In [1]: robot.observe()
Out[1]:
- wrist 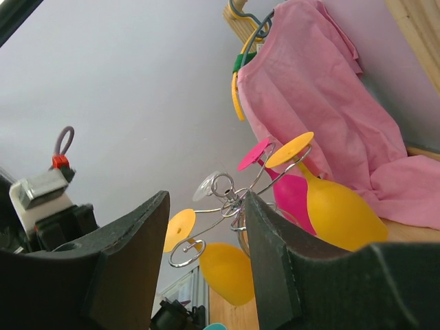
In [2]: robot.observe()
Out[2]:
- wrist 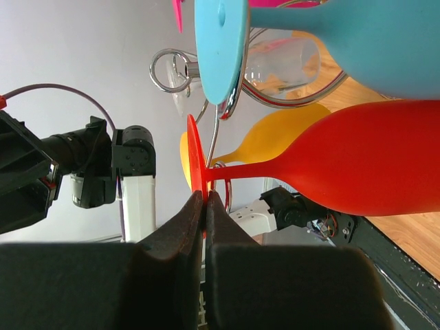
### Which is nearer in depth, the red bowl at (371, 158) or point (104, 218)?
The red bowl at (371, 158)

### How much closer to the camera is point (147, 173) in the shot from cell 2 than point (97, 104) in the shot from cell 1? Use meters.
0.375 metres

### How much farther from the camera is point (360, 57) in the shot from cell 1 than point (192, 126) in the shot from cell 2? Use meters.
0.523 metres

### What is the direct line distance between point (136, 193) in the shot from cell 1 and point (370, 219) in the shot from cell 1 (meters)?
0.726 metres

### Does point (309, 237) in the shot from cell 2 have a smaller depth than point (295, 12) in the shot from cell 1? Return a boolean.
False

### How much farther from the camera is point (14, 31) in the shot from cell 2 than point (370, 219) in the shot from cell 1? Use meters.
0.207 metres

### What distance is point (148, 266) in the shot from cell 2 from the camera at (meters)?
0.041 metres

